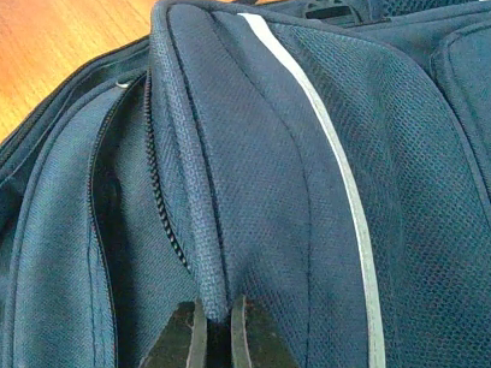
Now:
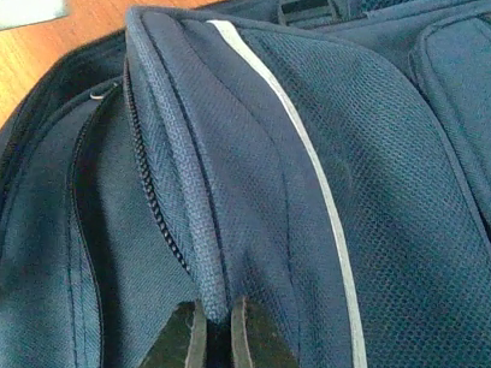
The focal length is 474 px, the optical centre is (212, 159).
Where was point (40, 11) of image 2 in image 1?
moved
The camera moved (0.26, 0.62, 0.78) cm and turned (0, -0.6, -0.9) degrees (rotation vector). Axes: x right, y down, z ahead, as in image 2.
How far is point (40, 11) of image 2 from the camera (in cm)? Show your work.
Match in image 1: it moved, so can't triangulate
Estimated depth ≈ 14.3 cm
